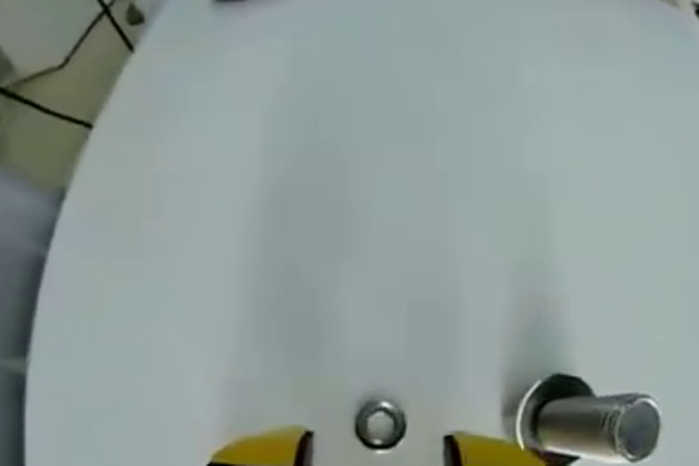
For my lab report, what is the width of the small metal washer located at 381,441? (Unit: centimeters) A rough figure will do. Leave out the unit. 2
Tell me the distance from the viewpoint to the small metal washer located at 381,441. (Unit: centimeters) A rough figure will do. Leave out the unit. 13
